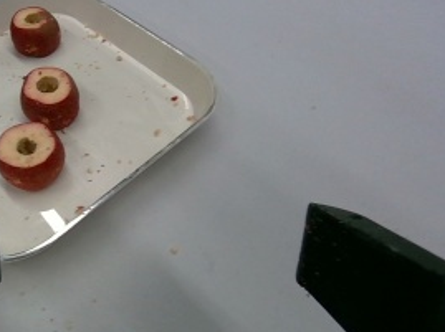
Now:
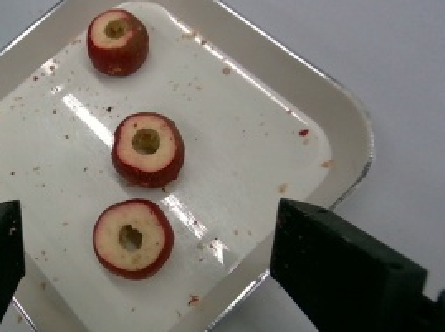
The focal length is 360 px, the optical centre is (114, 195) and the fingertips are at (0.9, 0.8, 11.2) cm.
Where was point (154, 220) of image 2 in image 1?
[48, 133]
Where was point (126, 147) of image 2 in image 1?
[31, 87]
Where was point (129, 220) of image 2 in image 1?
[27, 134]
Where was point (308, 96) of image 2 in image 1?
[176, 74]
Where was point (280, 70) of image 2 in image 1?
[156, 56]
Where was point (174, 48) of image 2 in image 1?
[81, 43]
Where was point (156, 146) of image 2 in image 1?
[55, 87]
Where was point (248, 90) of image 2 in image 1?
[135, 71]
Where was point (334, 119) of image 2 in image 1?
[193, 86]
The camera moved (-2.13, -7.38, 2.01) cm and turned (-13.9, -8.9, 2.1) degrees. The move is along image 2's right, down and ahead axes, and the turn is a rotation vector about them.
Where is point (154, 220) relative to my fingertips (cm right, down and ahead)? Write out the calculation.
In image 1: (48, 133)
Lens distortion: small
Without the rotation = (48, 133) rotated by (13.9, 8.9, -2.1) degrees = (98, 41)
Parallax in y = 41 - 220 = -179 px
Pixels from centre = 41 - 195 = -154 px
Depth = (focal length * move down - pixels from centre * move ahead) / parallax = (360 * (-7.38) - (-154) * 2.01) / (-179) = (-2656.8 - (-309.54)) / (-179) = -2347.26 / (-179) = 13.1 cm
Right of the camera = (x - centre x) * depth / focal length = (154 - 114) * 13.1 / 360 = 1.5 cm
Down from the camera = (y - centre y) * depth / focal length = (220 - 195) * 13.1 / 360 = 0.9 cm
From the fingertips = (right, down, depth) - fingertips = (1.5, 0.9, 13.1) - (0.9, 0.8, 11.2) = (0.6, 0.1, 1.9) cm
Between the fingers? no
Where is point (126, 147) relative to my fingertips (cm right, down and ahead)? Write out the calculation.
In image 1: (31, 87)
Lens distortion: small
Without the rotation = (31, 87) rotated by (13.9, 8.9, -2.1) degrees = (77, -11)
Parallax in y = -11 - 147 = -158 px
Pixels from centre = -11 - 195 = -206 px
Depth = (focal length * move down - pixels from centre * move ahead) / parallax = (360 * (-7.38) - (-206) * 2.01) / (-158) = (-2656.8 - (-414.06)) / (-158) = -2242.74 / (-158) = 14.2 cm
Right of the camera = (x - centre x) * depth / focal length = (126 - 114) * 14.2 / 360 = 0.5 cm
Down from the camera = (y - centre y) * depth / focal length = (147 - 195) * 14.2 / 360 = -1.9 cm
From the fingertips = (right, down, depth) - fingertips = (0.5, -1.9, 14.2) - (0.9, 0.8, 11.2) = (-0.4, -2.7, 3.0) cm
Between the fingers? no
